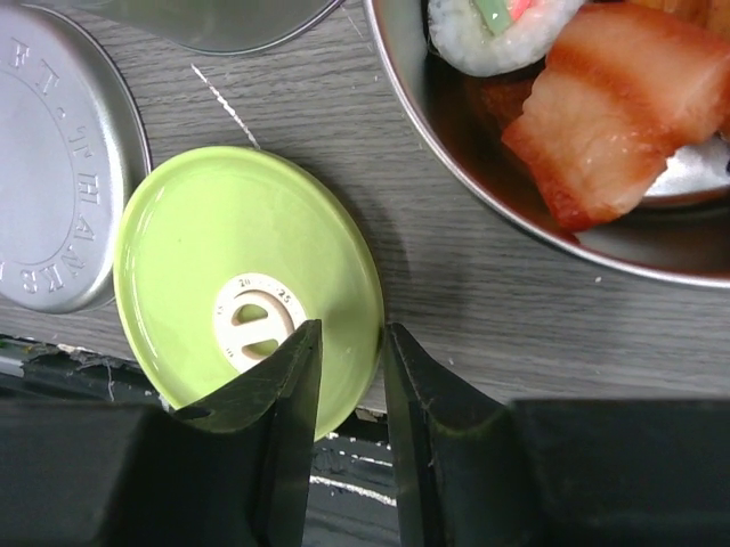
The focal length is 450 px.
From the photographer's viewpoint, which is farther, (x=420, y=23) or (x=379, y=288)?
(x=379, y=288)

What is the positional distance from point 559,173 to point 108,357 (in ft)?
0.738

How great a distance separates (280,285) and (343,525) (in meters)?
0.108

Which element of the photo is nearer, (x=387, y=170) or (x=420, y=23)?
(x=420, y=23)

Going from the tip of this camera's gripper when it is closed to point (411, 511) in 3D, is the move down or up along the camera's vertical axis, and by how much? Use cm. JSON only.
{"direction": "down", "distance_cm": 2.3}

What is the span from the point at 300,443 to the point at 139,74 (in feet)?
0.514

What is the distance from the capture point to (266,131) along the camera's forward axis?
159 millimetres

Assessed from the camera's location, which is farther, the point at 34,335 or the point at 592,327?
the point at 34,335

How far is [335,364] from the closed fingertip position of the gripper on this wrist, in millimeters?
15

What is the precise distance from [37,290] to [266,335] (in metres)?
0.124

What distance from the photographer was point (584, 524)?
1.17 inches

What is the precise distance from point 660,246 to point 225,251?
5.25 inches

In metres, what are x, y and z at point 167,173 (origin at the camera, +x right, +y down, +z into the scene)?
(-0.069, -0.038, 0.160)

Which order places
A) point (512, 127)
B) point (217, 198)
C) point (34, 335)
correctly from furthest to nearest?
point (34, 335) > point (217, 198) > point (512, 127)

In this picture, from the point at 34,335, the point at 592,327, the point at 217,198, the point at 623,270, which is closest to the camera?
the point at 623,270

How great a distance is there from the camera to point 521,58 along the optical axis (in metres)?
0.095

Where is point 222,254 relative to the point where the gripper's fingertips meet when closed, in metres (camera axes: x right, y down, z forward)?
(-0.048, -0.027, 0.016)

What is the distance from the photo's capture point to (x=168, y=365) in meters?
0.185

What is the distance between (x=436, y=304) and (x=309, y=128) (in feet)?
0.242

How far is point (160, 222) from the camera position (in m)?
0.171

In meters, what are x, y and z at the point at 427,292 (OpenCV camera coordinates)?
(0.023, 0.005, 0.151)

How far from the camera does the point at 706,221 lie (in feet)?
0.336

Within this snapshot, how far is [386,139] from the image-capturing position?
0.144 metres

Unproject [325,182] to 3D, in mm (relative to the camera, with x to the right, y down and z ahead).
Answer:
(-11, -33, 155)

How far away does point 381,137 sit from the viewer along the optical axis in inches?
5.68

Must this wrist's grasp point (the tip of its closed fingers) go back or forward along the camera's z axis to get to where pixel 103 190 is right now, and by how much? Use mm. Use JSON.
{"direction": "forward", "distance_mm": 27}

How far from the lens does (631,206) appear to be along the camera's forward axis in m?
0.072
